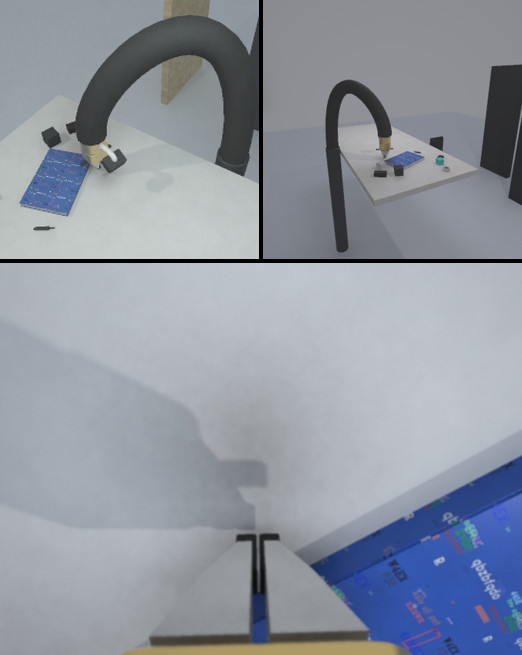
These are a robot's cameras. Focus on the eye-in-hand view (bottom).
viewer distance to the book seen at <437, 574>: 12 cm
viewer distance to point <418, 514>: 12 cm
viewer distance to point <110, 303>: 10 cm
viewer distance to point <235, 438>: 11 cm
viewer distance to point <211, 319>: 10 cm
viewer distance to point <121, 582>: 14 cm
